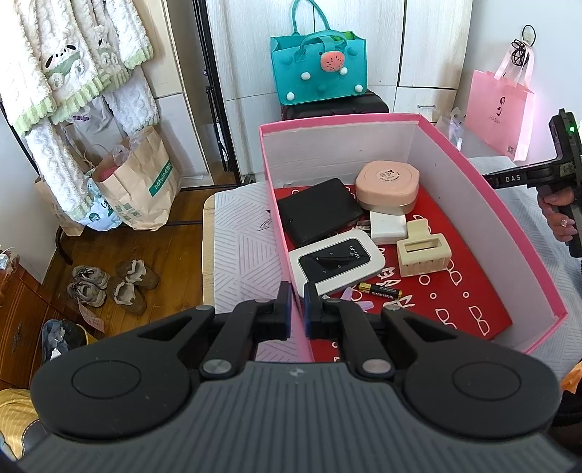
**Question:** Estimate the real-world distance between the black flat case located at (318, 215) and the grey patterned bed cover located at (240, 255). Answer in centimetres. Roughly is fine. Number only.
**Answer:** 10

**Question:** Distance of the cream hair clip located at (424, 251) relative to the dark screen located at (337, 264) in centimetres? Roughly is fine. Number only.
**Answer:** 9

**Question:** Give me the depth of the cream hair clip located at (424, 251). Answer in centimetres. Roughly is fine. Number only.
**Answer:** 25

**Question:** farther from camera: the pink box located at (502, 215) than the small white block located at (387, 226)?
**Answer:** nope

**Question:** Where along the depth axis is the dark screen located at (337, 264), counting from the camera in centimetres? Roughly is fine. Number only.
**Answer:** 27

